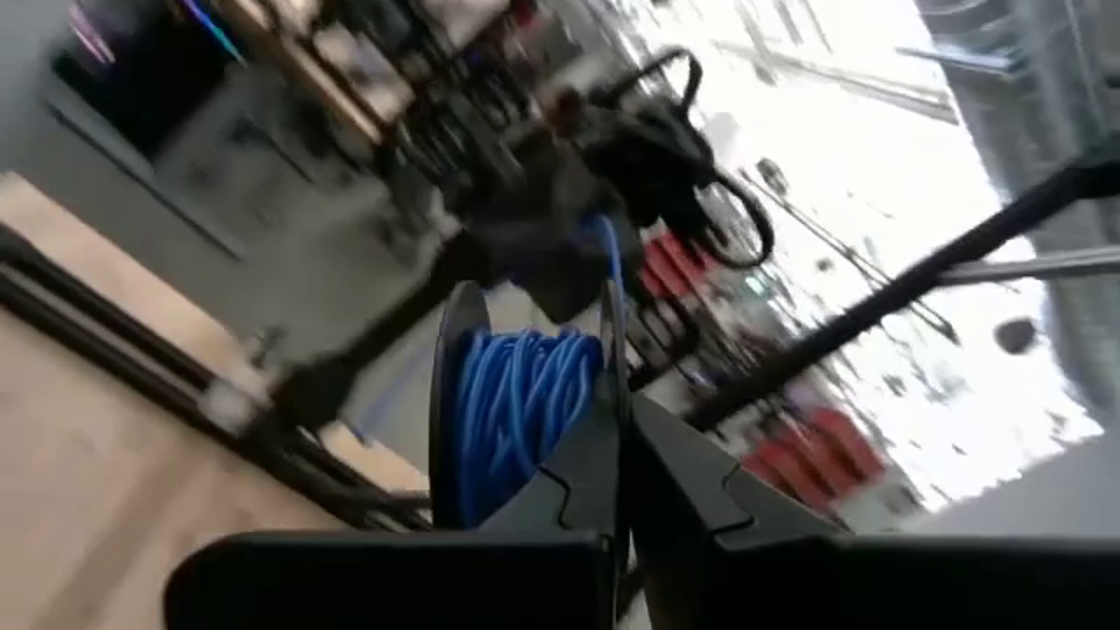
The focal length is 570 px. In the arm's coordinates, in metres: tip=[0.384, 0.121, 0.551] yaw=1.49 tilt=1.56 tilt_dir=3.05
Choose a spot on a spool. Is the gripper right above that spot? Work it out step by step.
Spool: at (522, 406)
Spot straight below the gripper: below the picture
Gap right in the picture: about -0.011 m
Gap up in the picture: about 0.005 m
Picture right, in the arm's axes = (cos(yaw), sin(yaw)) = (cos(1.49), sin(1.49)) = (0.081, 0.997)
Picture up, in the arm's axes = (-sin(yaw), cos(yaw)) = (-0.997, 0.081)
Move = gap right * picture right + gap up * picture up = -0.011 * (0.081, 0.997) + 0.005 * (-0.997, 0.081) = (-0.006, -0.011) m
Target = tip + move = (0.384, 0.121) + (-0.006, -0.011) = (0.378, 0.110) m
Distance to move = sqrt((-0.006)^2 + (-0.011)^2) = 0.013 m
Lined up (within 0.02 m)? 0.013 < 0.02, so yes
